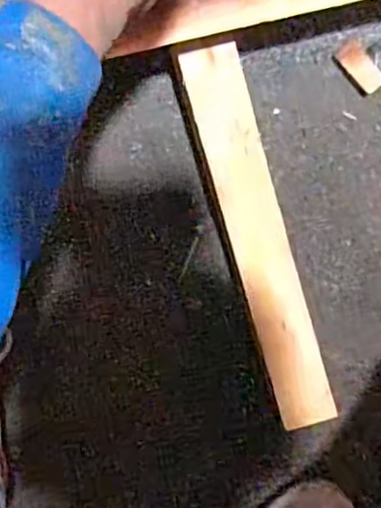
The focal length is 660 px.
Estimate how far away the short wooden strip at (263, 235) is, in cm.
49.7
